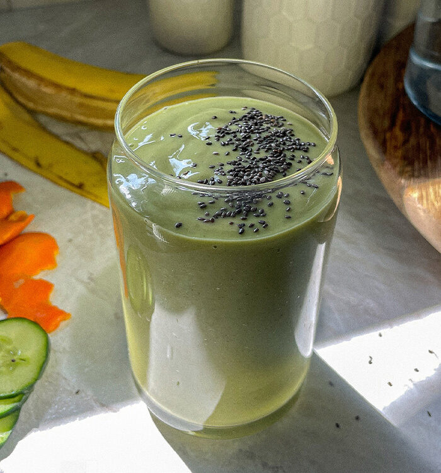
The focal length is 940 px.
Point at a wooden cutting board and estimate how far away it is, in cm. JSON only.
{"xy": [402, 139], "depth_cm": 43.9}
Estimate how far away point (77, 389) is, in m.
0.374
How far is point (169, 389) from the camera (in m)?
0.348
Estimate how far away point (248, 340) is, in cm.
31.9
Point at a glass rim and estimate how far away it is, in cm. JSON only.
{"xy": [223, 188], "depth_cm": 28.0}
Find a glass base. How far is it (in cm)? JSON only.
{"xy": [213, 429], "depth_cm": 35.3}
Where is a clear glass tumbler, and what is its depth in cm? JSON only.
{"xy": [211, 280], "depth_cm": 29.7}
